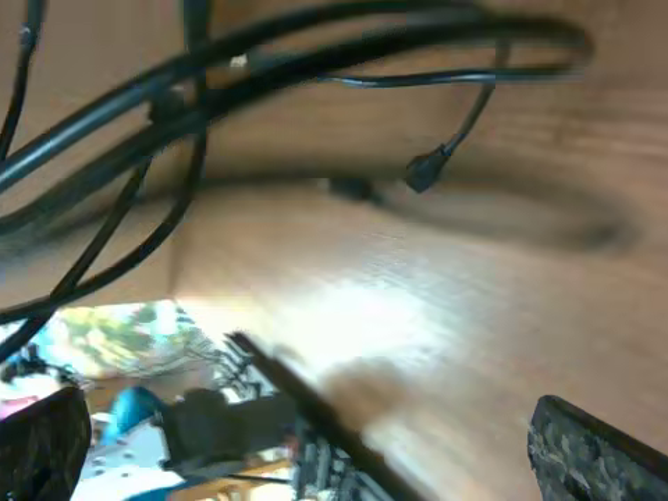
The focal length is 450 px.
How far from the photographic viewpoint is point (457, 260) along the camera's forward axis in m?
0.377

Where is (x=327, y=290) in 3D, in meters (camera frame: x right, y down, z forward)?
(-0.008, 0.046, 0.524)

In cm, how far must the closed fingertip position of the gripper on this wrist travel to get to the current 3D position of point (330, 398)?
45.2

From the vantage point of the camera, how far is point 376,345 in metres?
0.460

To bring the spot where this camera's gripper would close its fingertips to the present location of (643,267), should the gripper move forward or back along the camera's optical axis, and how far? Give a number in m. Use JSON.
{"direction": "forward", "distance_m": 0.175}

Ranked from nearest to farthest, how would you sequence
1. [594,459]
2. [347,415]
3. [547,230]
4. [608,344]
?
[594,459] → [608,344] → [547,230] → [347,415]

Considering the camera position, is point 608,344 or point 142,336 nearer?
point 608,344

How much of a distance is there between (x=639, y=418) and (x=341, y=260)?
0.298 meters

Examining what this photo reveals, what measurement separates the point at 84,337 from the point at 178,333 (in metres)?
0.523

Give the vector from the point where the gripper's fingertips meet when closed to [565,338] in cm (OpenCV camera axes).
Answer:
(15.9, 2.4, 21.3)

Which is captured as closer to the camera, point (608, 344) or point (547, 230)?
point (608, 344)

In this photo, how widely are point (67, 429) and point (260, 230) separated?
22.51 inches

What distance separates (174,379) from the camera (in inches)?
108.60

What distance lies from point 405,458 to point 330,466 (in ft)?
0.301

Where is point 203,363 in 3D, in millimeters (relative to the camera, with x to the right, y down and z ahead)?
(-830, 723, 2843)

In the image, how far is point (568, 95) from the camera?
0.987ft

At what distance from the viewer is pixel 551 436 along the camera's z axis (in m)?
0.089

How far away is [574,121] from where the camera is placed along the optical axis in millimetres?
298

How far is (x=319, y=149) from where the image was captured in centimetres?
52.7

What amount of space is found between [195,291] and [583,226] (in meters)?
0.727

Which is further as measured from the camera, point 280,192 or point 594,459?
point 280,192

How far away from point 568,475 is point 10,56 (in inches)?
37.63

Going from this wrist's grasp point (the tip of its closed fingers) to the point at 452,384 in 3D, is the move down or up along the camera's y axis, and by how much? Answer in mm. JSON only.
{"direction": "down", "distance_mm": 78}

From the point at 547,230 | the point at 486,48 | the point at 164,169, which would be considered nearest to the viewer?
the point at 547,230

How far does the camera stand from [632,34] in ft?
0.887

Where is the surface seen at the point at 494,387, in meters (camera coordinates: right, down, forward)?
(0.123, 0.105, 0.352)

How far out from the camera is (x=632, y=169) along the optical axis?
0.894ft
